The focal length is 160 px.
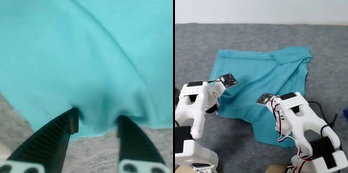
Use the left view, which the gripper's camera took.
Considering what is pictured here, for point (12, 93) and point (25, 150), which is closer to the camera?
point (25, 150)

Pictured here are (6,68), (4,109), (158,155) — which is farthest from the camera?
(4,109)

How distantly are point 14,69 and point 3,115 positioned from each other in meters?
0.052

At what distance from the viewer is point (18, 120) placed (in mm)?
139

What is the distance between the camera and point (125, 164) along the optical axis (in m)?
0.075

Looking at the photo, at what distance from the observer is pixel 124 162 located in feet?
0.252

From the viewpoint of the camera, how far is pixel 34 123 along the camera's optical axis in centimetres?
13.8

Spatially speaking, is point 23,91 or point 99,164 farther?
point 99,164

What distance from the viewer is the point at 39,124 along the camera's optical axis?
0.138 metres

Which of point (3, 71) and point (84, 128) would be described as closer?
point (3, 71)

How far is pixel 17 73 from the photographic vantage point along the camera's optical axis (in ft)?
0.361

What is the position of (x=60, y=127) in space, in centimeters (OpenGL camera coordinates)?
(-1.7, -2.7, -10.6)

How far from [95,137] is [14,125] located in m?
0.072

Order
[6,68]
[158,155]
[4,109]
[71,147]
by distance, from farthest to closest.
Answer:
[71,147], [4,109], [6,68], [158,155]

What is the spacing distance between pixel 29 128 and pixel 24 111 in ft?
0.067

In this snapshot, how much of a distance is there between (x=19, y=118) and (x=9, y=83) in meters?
0.036

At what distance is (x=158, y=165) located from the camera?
0.241ft

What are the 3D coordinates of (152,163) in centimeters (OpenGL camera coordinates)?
(3.1, -3.6, -7.5)

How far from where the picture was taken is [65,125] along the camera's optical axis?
0.108m

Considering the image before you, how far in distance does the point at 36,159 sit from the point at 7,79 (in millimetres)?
61

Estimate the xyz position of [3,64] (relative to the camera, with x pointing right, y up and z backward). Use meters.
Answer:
(-0.054, 0.014, -0.107)

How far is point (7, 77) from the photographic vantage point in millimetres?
113
